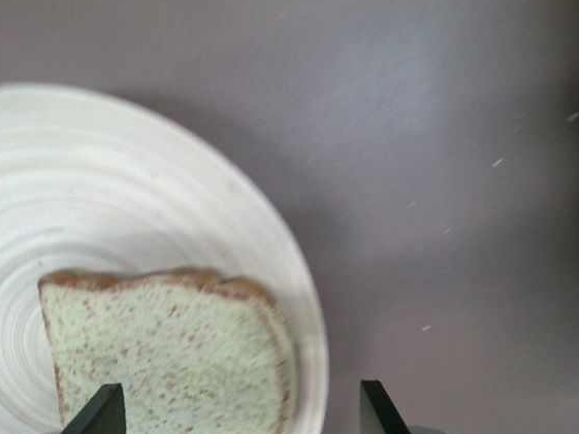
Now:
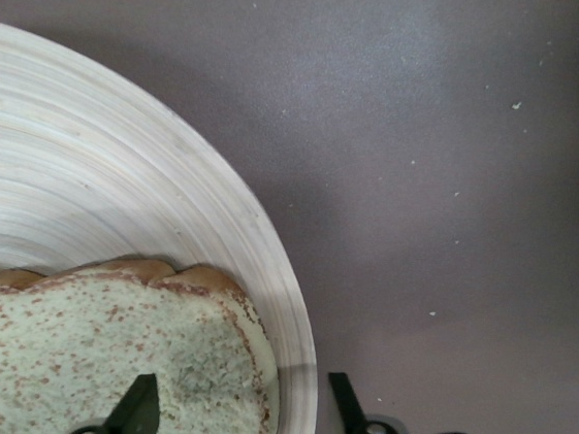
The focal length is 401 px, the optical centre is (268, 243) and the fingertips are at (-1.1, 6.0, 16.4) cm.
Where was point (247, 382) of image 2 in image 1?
[273, 369]
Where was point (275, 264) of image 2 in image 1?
[298, 275]
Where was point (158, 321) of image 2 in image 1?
[207, 318]
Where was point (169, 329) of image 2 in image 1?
[215, 324]
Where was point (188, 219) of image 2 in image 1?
[233, 242]
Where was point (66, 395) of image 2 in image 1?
[130, 373]
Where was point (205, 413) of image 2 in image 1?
[239, 393]
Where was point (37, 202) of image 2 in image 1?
[119, 223]
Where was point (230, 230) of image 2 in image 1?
[265, 251]
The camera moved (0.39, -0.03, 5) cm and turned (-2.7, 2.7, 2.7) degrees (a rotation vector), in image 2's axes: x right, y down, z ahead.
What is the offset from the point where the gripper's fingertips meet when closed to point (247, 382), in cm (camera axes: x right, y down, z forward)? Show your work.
Match in image 1: (273, 369)
Lens distortion: small
Without the rotation = (273, 369) rotated by (2.7, -2.7, -2.7) degrees = (260, 349)
Parallax in y = 349 - 382 = -33 px
Pixels from centre = 349 - 243 = 106 px
Depth = (focal length × move down - pixels from centre × move ahead) / parallax = (401 × (-0.03) - 106 × 5) / (-33) = (-12.03 - 530) / (-33) = -542.03 / (-33) = 16.4 cm
Right of the camera = (x - centre x) × depth / focal length = (247 - 268) × 16.4 / 401 = -0.9 cm
Down from the camera = (y - centre y) × depth / focal length = (382 - 243) × 16.4 / 401 = 5.7 cm
Offset = (right, down, depth) - fingertips = (-0.9, 5.7, 16.4) - (-1.1, 6.0, 16.4) = (0.2, -0.3, 0.0) cm
Between the fingers? yes
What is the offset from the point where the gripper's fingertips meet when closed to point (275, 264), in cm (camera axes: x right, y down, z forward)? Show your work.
Match in image 1: (298, 275)
Lens distortion: small
Without the rotation = (298, 275) rotated by (2.7, -2.7, -2.7) degrees = (280, 255)
Parallax in y = 255 - 264 = -9 px, too small to triangulate
Depth ≈ 15.6 cm
Right of the camera = (x - centre x) × depth / focal length = (275 - 268) × 15.6 / 401 = 0.3 cm
Down from the camera = (y - centre y) × depth / focal length = (264 - 243) × 15.6 / 401 = 0.8 cm
Offset = (right, down, depth) - fingertips = (0.3, 0.8, 15.6) - (-1.1, 6.0, 16.4) = (1.4, -5.2, -0.8) cm
Between the fingers? no
